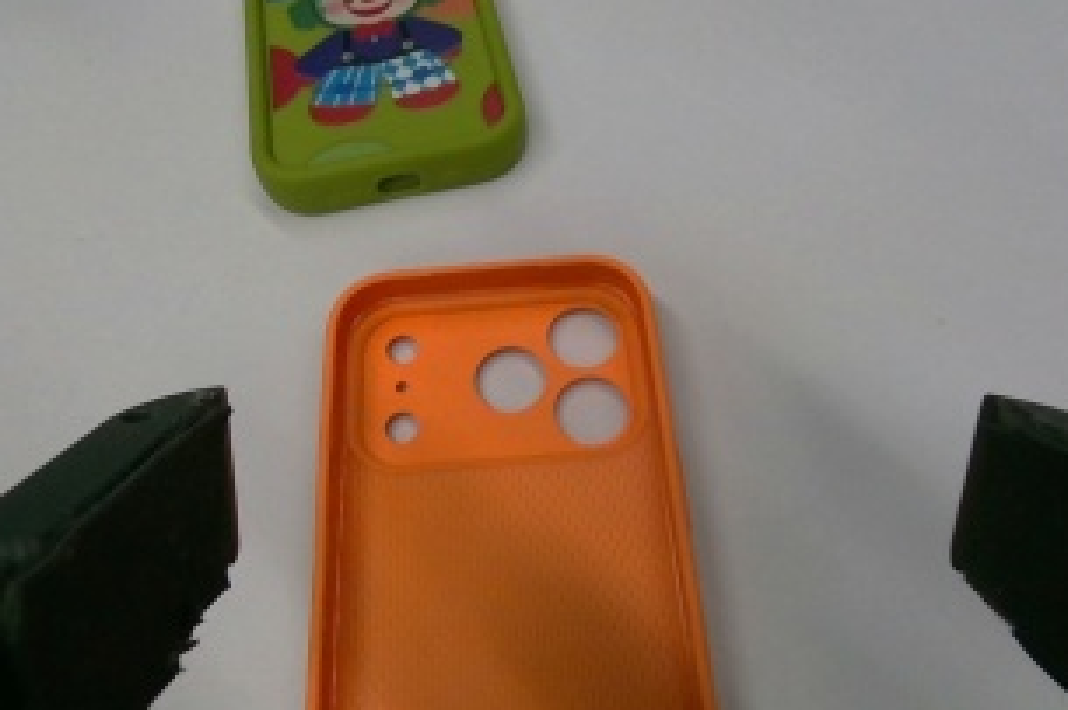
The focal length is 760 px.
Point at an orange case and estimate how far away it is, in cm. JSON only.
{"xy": [509, 645], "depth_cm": 15.2}
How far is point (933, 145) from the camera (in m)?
0.203
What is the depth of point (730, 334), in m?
0.182
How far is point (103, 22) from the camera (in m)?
0.253
